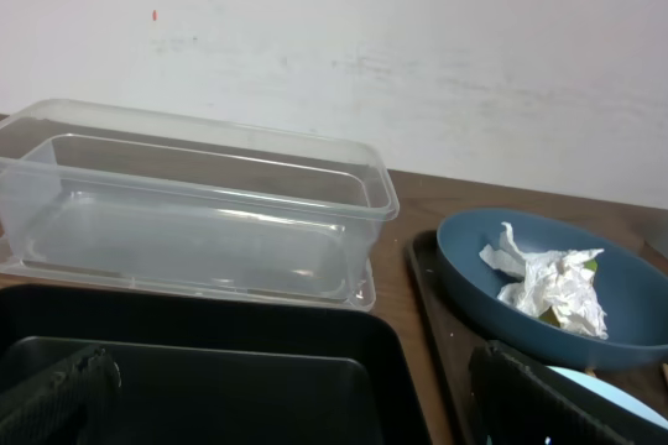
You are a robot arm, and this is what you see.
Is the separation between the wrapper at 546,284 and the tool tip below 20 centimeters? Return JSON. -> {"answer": false}
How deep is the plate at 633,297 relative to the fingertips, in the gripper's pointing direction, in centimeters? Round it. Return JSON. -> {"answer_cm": 22}
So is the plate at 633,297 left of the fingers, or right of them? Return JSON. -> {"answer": "right"}
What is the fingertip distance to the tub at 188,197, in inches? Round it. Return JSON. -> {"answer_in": 8}
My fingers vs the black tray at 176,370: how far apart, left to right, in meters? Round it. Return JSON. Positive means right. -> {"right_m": -0.08}
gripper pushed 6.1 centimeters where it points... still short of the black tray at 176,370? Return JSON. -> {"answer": true}
